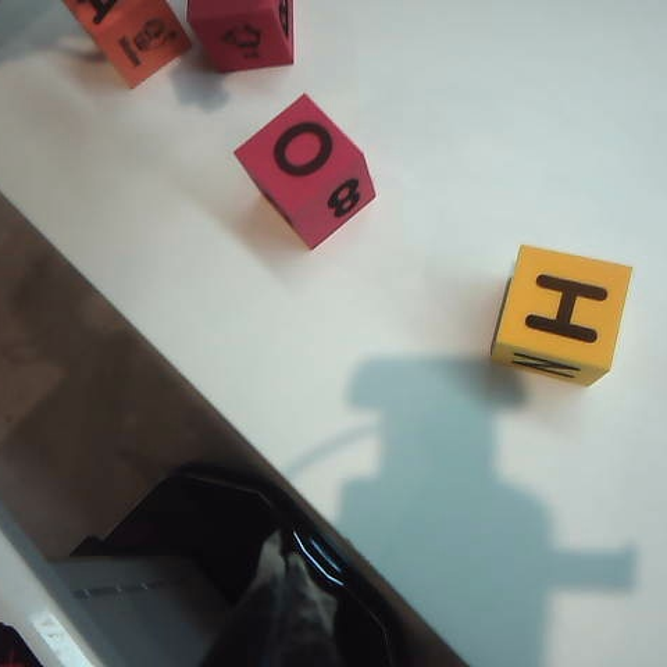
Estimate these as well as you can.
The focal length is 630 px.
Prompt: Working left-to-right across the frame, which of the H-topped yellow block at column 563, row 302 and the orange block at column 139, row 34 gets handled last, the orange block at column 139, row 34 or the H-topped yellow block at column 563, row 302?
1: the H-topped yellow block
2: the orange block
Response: 1: the H-topped yellow block

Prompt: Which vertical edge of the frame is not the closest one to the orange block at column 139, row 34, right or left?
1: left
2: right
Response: 2: right

